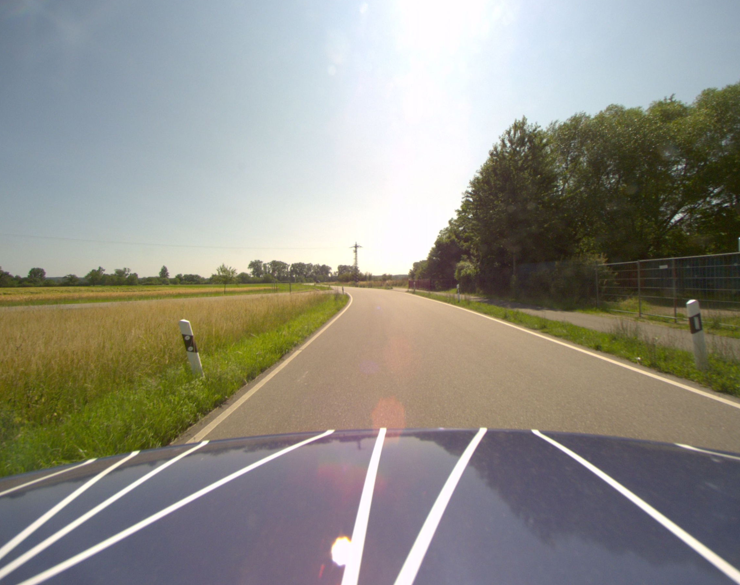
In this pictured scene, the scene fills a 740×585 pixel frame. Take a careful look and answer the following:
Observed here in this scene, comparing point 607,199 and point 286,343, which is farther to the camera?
point 607,199

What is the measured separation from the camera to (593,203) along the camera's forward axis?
20111mm

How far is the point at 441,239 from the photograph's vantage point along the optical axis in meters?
34.1

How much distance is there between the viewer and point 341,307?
56.4 ft

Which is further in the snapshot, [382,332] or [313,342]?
[382,332]

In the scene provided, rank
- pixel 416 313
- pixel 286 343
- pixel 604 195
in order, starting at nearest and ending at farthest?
pixel 286 343 → pixel 416 313 → pixel 604 195

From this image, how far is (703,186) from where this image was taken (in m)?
21.2

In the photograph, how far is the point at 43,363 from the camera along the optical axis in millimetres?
4526

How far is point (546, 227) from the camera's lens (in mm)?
18312

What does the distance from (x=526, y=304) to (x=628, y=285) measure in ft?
55.2

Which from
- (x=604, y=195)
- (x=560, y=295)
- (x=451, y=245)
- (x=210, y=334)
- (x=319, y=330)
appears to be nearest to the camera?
(x=210, y=334)

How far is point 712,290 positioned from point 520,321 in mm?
20375

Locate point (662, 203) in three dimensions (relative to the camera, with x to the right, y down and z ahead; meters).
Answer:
(23.40, -7.07, 22.25)

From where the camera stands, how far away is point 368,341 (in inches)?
316

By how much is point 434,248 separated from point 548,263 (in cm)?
1497

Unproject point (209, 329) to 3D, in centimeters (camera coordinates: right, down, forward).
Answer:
(-403, 92, 774)

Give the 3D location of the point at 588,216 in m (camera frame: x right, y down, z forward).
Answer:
(14.99, -5.19, 19.34)

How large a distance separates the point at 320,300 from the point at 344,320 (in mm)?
8568

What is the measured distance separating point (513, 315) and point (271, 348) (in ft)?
28.5

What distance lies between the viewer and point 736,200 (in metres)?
20.5

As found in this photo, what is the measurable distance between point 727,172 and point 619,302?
733 inches

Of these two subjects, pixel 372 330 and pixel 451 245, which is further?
pixel 451 245

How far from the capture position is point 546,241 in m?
19.5
